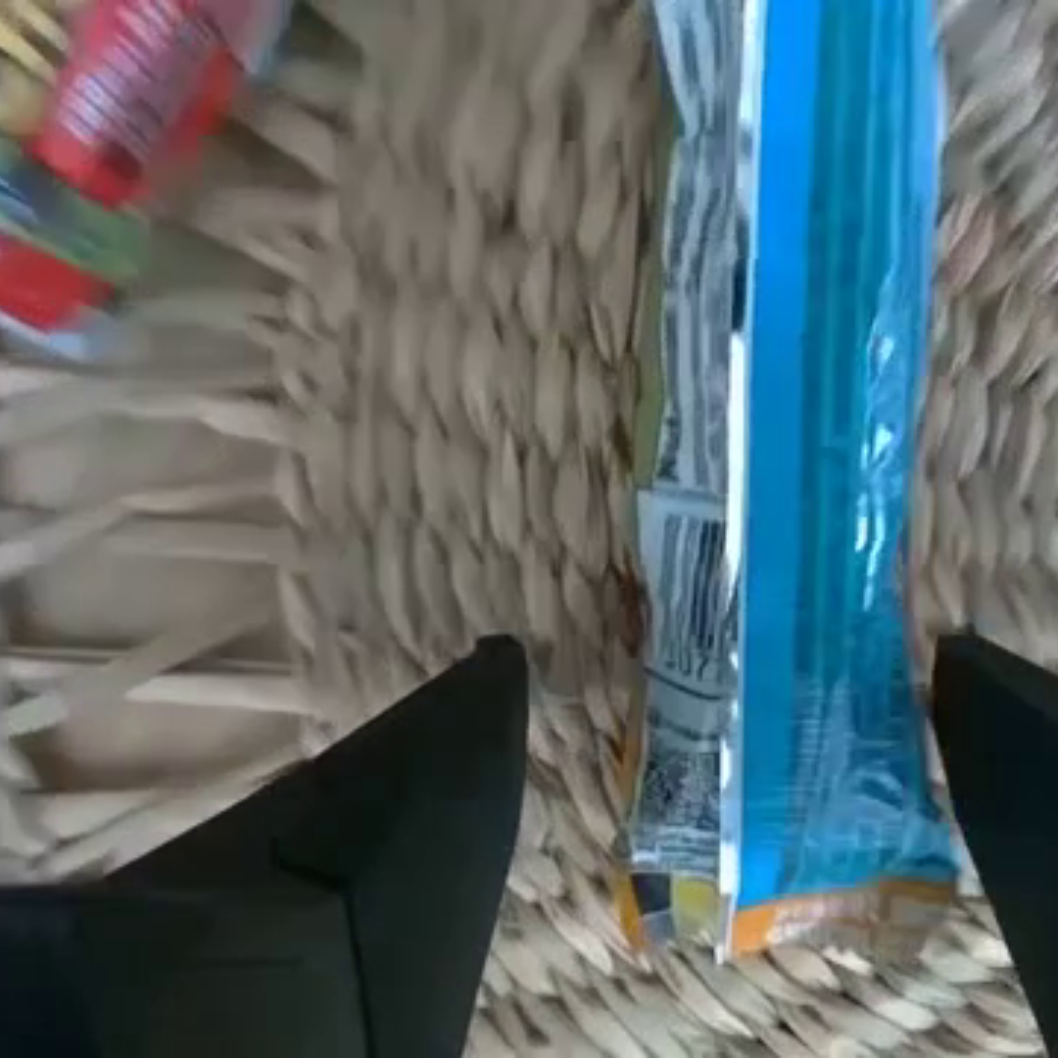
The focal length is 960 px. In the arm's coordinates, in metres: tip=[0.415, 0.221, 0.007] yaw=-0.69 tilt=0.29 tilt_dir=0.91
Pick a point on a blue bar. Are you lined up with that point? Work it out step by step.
Blue bar: pixel (830, 442)
Where the gripper would land: (752, 684)
Error right in the picture: about 0.005 m
Error up in the picture: about 0.027 m
Picture right, in the arm's axes = (cos(yaw), sin(yaw)) = (cos(-0.69), sin(-0.69)) = (0.771, -0.637)
Picture up, in the arm's axes = (-sin(yaw), cos(yaw)) = (0.637, 0.771)
Move = error right * picture right + error up * picture up = 0.005 * (0.771, -0.637) + 0.027 * (0.637, 0.771) = (0.021, 0.018) m
New position = tip + move = (0.415, 0.221) + (0.021, 0.018) = (0.436, 0.239) m
Distance to move = sqrt(0.021^2 + 0.018^2) = 0.028 m
Lined up (within 0.02 m)? 0.028 >= 0.02, so no
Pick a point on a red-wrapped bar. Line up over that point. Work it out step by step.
Red-wrapped bar: pixel (22, 148)
Where the gripper would land: (752, 684)
Error right in the picture: about -0.067 m
Error up in the picture: about 0.053 m
Picture right, in the arm's axes = (cos(yaw), sin(yaw)) = (cos(-0.69), sin(-0.69)) = (0.771, -0.637)
Picture up, in the arm's axes = (-sin(yaw), cos(yaw)) = (0.637, 0.771)
Move = error right * picture right + error up * picture up = -0.067 * (0.771, -0.637) + 0.053 * (0.637, 0.771) = (-0.018, 0.084) m
New position = tip + move = (0.415, 0.221) + (-0.018, 0.084) = (0.397, 0.305) m
Distance to move = sqrt((-0.018)^2 + 0.084^2) = 0.086 m
Lined up before the move (within 0.02 m)? 0.086 >= 0.02, so no
